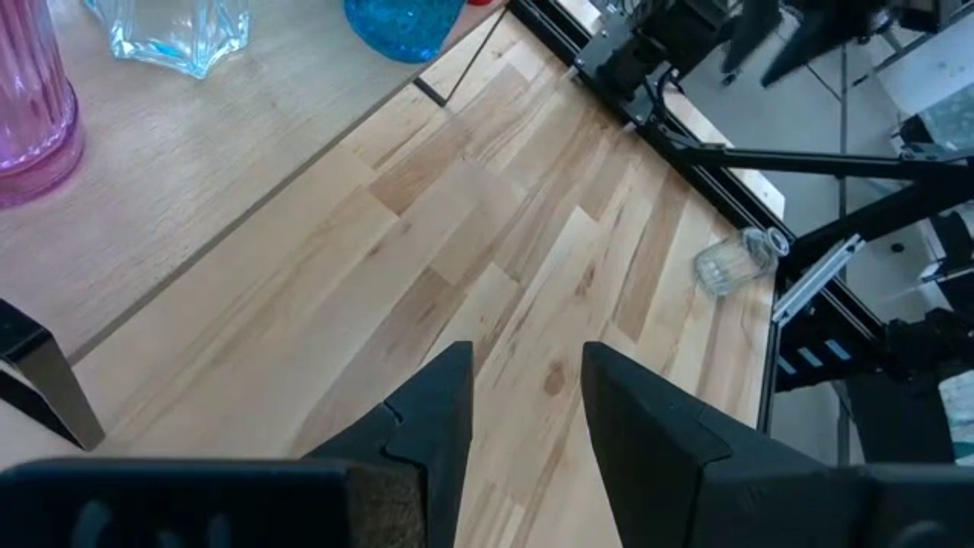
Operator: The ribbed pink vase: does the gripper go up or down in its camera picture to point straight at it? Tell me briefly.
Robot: The gripper should go up.
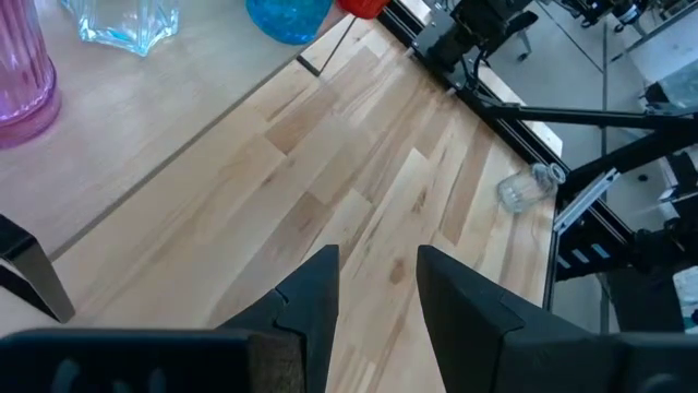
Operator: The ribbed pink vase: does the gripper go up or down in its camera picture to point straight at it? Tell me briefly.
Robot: The gripper should go up.
